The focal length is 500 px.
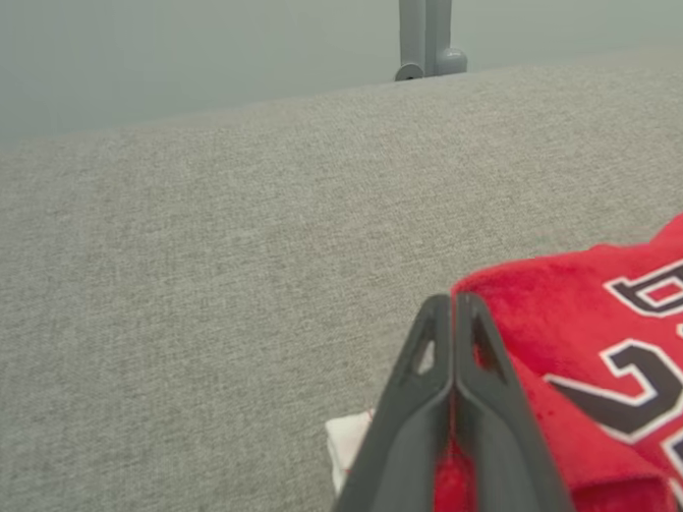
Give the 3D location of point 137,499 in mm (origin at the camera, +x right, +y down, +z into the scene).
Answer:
(-50, 61, 131)

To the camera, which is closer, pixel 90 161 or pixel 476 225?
pixel 476 225

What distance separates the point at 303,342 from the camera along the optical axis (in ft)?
0.518

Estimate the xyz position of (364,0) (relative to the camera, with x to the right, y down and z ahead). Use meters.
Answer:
(0.027, -0.268, 0.537)

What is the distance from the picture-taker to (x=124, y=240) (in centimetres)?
20.4

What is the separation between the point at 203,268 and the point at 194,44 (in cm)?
42.2

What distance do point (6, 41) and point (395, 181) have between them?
1.522 feet

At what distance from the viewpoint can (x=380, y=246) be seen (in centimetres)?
18.5

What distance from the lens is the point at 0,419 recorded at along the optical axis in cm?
15.4

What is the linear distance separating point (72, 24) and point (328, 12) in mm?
235

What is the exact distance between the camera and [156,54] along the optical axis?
0.539m

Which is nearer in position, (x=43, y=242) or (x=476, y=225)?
(x=476, y=225)

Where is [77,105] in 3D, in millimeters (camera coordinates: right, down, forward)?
(-260, -150, 560)

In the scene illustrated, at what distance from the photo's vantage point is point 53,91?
0.546m

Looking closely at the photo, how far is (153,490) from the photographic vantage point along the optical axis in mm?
132

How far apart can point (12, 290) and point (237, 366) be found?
9.1cm

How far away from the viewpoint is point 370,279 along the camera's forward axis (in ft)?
0.570

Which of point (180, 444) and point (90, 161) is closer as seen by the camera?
point (180, 444)

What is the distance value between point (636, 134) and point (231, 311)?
20.5cm

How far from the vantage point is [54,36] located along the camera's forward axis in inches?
20.20

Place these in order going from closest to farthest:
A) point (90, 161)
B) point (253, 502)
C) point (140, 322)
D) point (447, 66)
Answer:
point (253, 502) → point (140, 322) → point (90, 161) → point (447, 66)

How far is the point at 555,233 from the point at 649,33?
24.74 inches

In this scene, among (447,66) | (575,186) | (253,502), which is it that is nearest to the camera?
(253,502)
